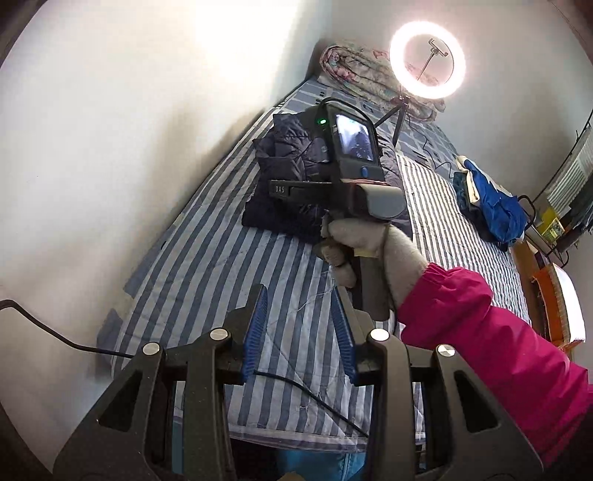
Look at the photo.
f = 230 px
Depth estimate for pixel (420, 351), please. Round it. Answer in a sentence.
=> Pixel (420, 351) has a depth from the camera of 7 centimeters.
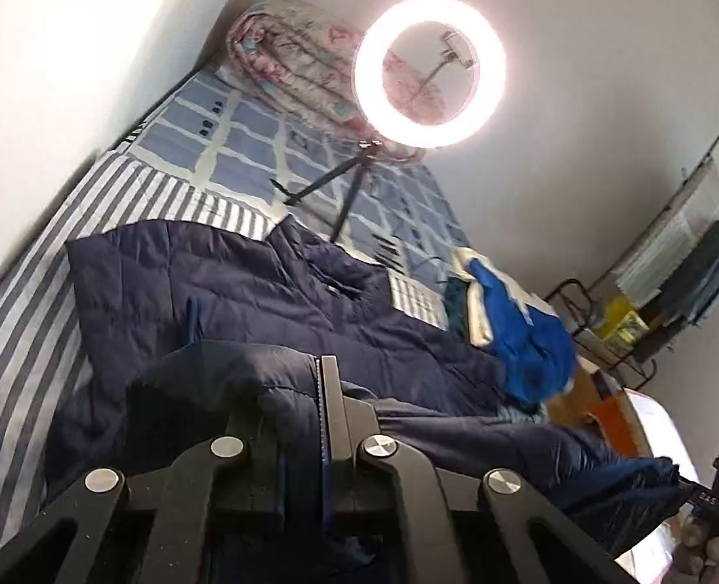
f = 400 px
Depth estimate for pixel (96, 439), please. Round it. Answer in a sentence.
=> Pixel (96, 439) has a depth from the camera of 26 centimeters.
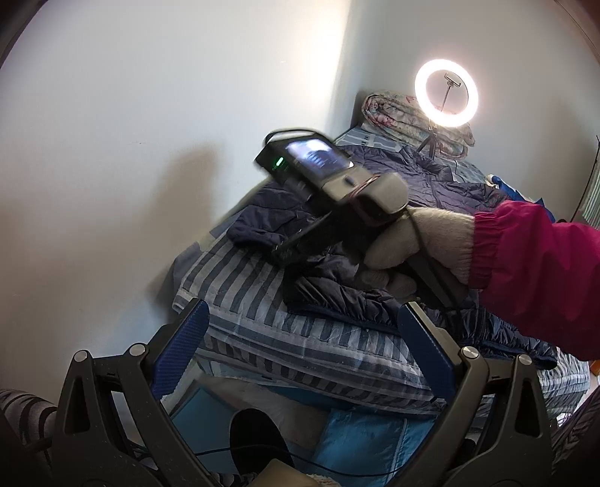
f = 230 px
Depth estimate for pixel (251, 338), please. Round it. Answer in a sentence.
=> Pixel (251, 338) has a depth from the camera of 23 centimeters.
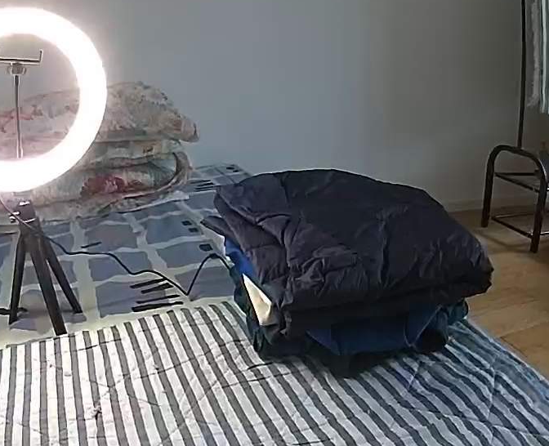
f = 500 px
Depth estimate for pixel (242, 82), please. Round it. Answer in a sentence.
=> Pixel (242, 82) has a depth from the camera of 176 centimeters.
